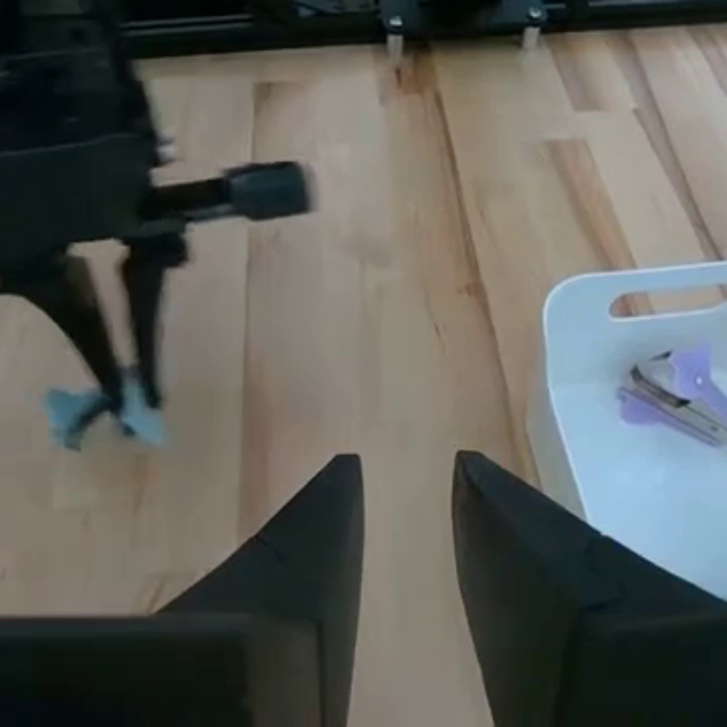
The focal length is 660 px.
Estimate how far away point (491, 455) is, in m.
0.32
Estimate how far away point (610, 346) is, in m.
0.31
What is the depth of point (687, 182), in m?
0.42
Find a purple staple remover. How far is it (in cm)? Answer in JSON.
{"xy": [671, 394], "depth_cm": 32.5}
